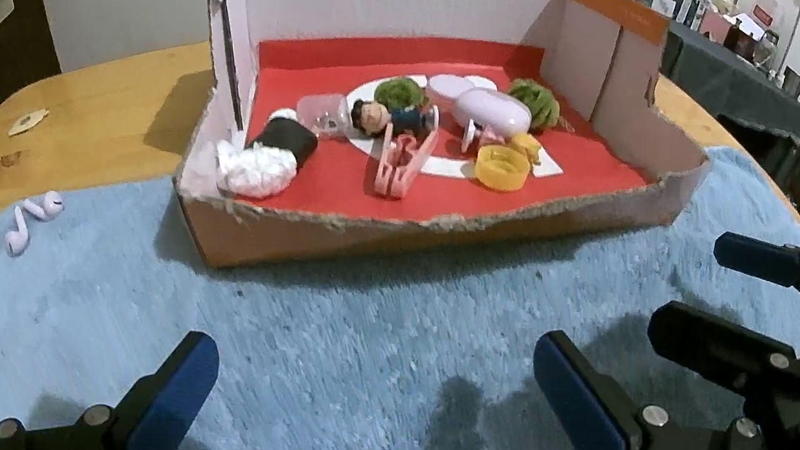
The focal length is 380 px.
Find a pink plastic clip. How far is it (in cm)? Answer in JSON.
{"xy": [404, 156], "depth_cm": 20.2}
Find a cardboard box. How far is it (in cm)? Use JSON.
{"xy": [601, 40], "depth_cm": 24.3}
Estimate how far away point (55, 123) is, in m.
0.261
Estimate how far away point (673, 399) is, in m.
0.121
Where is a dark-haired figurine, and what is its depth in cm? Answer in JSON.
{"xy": [369, 117], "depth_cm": 22.0}
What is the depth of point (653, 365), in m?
0.134
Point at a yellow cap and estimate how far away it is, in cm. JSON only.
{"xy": [500, 167], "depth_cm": 21.2}
